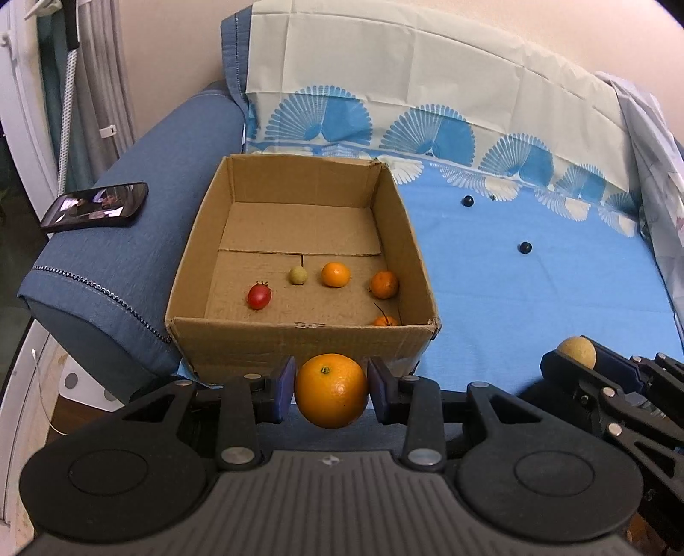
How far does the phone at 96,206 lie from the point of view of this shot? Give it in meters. 0.317 m
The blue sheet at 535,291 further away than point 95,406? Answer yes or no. No
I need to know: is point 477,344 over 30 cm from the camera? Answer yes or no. Yes
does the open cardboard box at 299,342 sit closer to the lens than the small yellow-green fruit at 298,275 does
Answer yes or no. Yes
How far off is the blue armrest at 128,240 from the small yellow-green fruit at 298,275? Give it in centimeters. 24.0 cm
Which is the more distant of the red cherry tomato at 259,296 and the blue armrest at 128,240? The red cherry tomato
